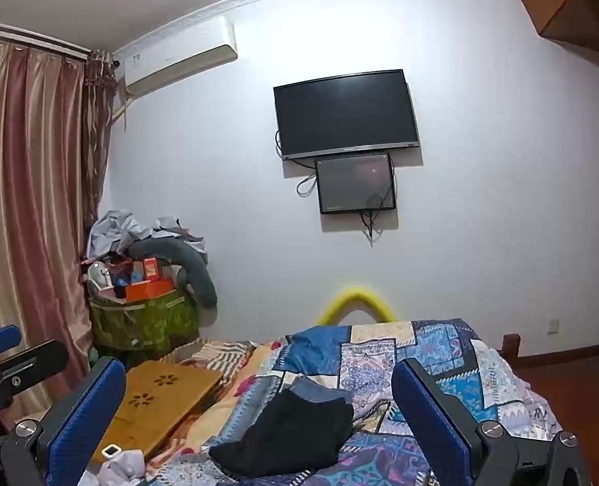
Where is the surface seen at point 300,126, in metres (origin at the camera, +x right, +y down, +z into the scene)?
(0.016, -0.627, 1.627)

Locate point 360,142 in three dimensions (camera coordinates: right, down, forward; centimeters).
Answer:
(31.9, -51.9, 156.0)

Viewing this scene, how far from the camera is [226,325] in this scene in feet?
6.289

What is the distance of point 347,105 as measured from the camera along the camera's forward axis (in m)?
1.554

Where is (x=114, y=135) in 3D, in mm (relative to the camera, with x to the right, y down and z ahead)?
(-1362, -862, 2012)

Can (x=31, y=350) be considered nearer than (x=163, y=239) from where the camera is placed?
Yes

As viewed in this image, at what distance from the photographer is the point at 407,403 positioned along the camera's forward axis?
0.101 m

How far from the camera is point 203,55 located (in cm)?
166.5

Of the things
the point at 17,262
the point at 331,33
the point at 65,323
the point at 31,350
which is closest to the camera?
the point at 31,350

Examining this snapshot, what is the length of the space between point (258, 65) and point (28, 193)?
1.537m

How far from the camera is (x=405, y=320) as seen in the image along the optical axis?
1656mm

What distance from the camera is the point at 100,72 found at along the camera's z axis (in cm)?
175.5

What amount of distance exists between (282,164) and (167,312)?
3.435 feet

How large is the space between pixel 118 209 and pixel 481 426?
2419 millimetres

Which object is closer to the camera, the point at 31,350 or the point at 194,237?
the point at 31,350

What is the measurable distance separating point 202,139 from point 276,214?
26.77 inches

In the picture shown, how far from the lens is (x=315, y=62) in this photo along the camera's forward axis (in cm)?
162.6

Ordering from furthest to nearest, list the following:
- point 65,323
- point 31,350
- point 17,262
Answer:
point 65,323 → point 17,262 → point 31,350

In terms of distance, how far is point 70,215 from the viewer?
162.3 cm

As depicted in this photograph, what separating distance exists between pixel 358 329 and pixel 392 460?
58.4 cm

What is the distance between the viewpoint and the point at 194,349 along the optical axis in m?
1.190

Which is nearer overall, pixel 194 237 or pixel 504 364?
pixel 504 364

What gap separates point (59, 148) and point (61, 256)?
71.4cm
